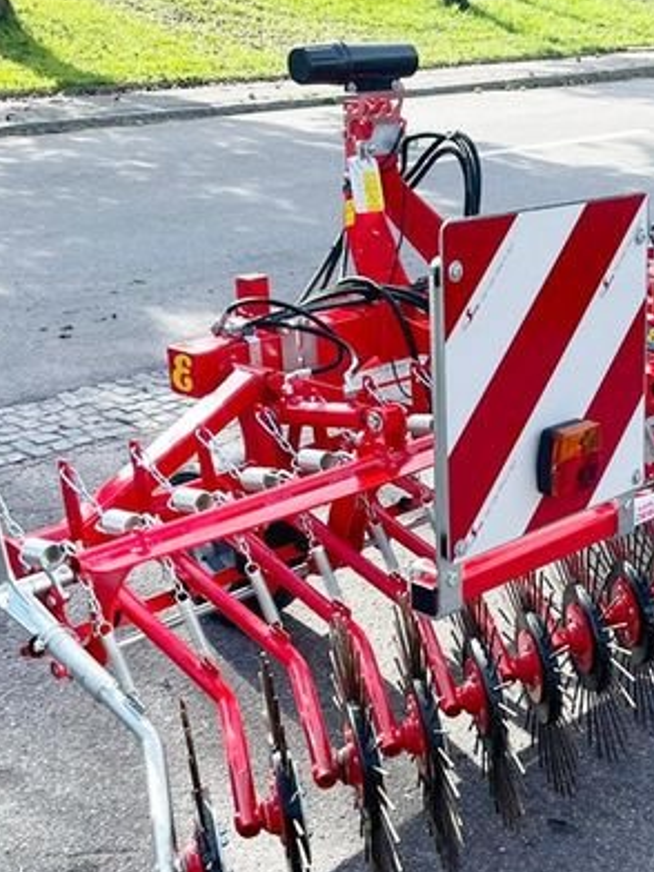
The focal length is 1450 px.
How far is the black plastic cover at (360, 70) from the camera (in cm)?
384.8
